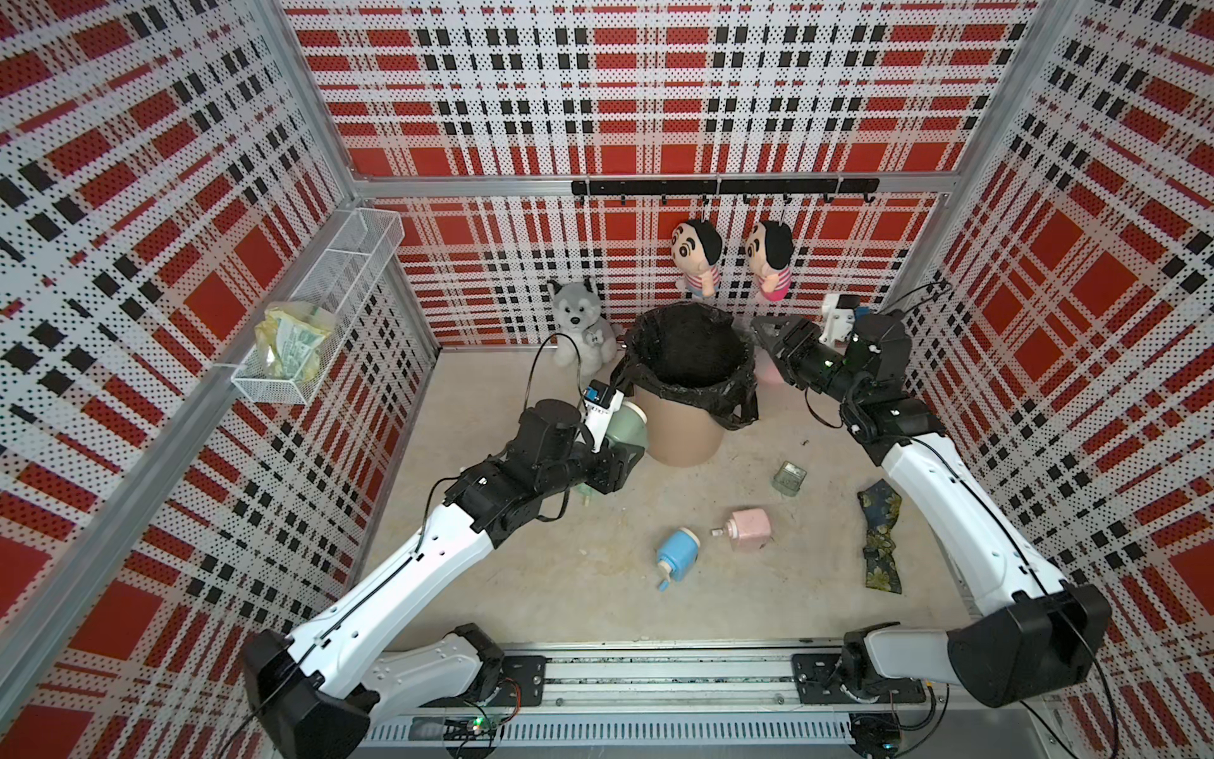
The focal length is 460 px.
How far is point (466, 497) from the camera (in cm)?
50.2
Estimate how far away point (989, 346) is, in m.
0.862
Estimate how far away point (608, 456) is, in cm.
61.9
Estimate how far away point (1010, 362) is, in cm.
81.9
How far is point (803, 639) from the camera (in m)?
0.809
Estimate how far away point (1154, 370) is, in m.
0.594
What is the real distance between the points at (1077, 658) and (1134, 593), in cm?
35.5
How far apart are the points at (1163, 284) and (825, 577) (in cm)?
63.4
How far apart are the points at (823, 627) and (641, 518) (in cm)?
37.4
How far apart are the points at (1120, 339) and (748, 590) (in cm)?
66.5
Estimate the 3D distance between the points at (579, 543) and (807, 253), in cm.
81.6
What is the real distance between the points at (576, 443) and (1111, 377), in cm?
75.2
